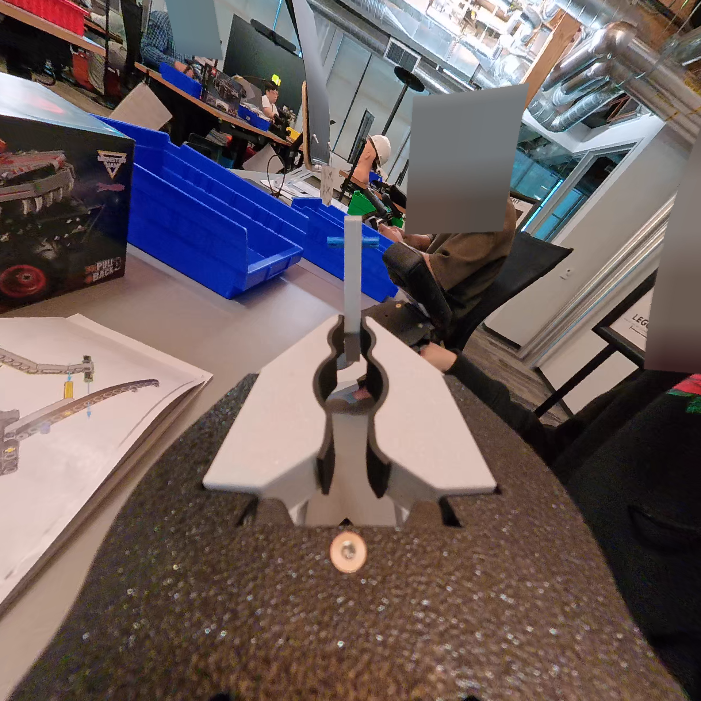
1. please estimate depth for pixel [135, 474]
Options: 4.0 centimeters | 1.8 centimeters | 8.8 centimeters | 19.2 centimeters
19.2 centimeters
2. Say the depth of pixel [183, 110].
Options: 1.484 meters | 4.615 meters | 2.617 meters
2.617 meters
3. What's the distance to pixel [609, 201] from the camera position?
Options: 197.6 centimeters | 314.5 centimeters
314.5 centimeters
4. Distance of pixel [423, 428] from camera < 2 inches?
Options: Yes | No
No
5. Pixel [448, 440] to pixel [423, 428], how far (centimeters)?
0.7 centimeters
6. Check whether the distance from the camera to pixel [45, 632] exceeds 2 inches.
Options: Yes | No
Yes
